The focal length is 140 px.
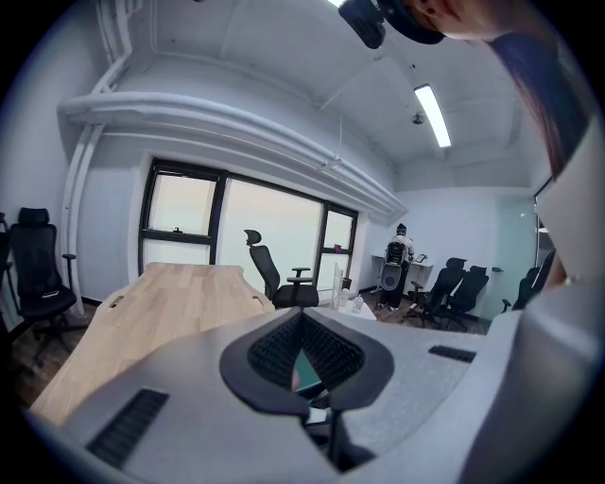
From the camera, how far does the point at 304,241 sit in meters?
2.38

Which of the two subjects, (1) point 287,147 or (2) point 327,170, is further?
(2) point 327,170

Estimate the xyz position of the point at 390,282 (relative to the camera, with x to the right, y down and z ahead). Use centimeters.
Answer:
(150.2, 71.2, 208.7)

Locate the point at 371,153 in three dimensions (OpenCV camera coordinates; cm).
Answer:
(148.1, -179.6, 251.2)

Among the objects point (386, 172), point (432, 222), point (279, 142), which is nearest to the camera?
point (279, 142)

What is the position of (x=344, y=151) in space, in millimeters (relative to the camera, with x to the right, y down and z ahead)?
(723, -1457, 2075)

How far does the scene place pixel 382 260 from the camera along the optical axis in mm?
3208

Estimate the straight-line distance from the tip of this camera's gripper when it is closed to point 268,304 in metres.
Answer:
0.64

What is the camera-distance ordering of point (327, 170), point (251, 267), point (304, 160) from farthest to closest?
point (251, 267), point (327, 170), point (304, 160)

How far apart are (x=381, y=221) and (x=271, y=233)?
2.55 m

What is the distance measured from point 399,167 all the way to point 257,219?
3646 mm

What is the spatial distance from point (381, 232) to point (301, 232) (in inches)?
80.82

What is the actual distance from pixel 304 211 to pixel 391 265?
1.70m

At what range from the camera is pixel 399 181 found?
299.0 centimetres

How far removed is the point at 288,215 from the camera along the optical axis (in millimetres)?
2175

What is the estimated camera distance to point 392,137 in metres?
2.16

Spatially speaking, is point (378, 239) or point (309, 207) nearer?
point (309, 207)

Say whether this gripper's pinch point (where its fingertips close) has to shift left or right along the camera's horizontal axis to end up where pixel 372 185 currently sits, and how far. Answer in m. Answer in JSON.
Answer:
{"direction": "right", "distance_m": 1.089}

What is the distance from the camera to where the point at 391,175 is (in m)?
3.04

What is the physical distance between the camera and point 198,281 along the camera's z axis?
73.9cm

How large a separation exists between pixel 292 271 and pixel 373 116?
3.02 meters

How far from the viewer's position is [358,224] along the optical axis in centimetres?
289.1

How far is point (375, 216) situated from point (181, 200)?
3424 mm

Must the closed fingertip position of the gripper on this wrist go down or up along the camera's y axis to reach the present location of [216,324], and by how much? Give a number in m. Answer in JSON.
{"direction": "down", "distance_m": 0.253}

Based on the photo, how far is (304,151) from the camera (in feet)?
4.53

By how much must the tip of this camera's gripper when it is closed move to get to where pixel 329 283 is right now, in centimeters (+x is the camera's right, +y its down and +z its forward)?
(57.1, 83.1, 266.6)

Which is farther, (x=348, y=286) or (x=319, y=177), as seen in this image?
(x=348, y=286)
